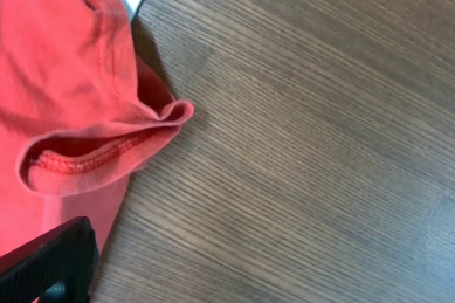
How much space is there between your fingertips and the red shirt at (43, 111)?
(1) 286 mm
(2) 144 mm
(2) 144 mm
